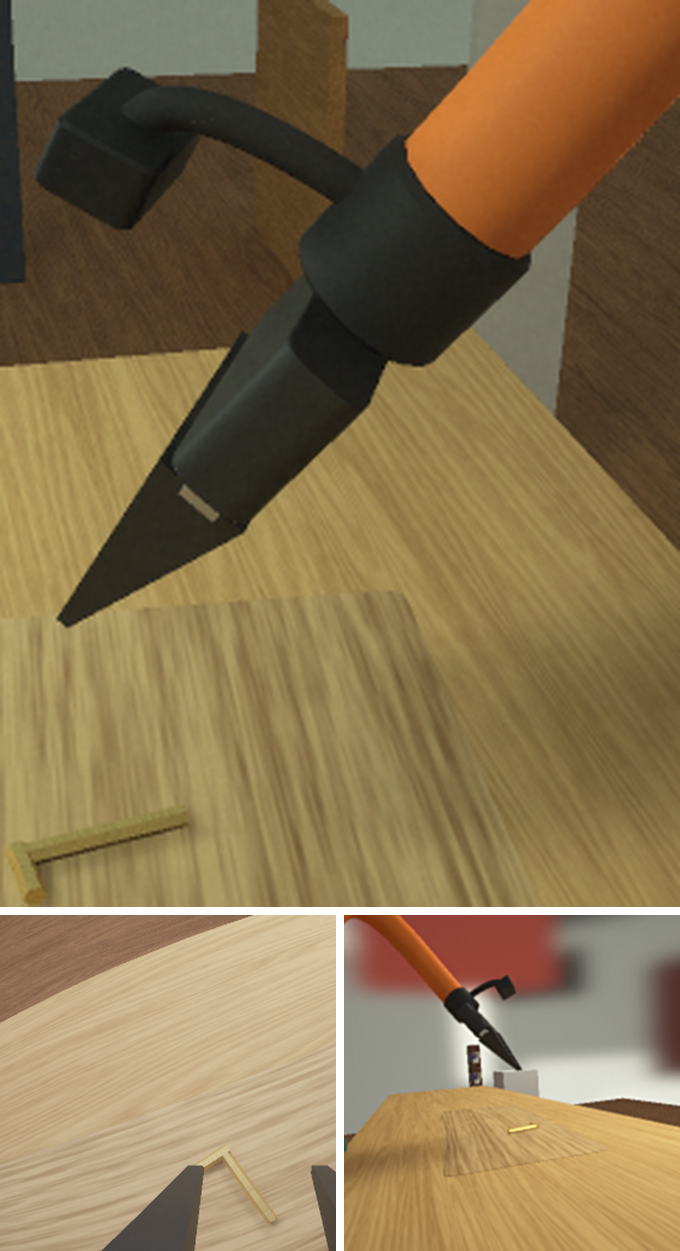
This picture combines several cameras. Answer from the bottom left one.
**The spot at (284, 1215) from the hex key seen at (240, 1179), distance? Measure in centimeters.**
4.8 centimeters

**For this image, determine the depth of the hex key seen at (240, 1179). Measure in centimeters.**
26.3 centimeters

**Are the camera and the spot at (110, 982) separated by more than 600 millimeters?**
no

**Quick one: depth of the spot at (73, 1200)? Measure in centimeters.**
28.8 centimeters

